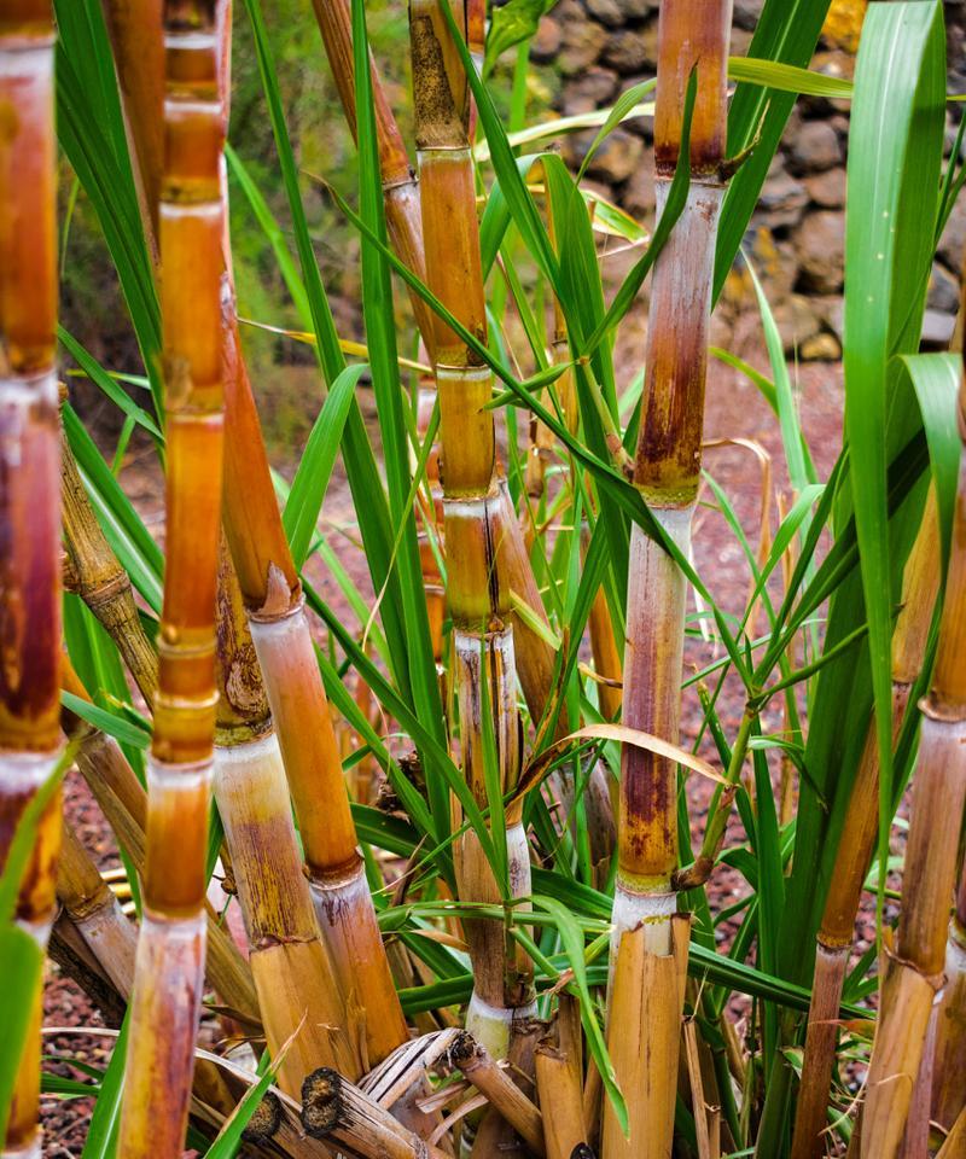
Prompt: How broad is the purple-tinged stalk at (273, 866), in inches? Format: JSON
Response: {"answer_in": 1.6}

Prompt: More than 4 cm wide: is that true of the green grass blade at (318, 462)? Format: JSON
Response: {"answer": false}

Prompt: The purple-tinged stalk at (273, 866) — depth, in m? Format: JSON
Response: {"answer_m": 1.173}

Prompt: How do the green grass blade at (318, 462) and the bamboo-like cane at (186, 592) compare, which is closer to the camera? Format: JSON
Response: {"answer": "bamboo-like cane"}

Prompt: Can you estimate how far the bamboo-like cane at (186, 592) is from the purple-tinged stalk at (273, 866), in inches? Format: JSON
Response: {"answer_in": 13.1}

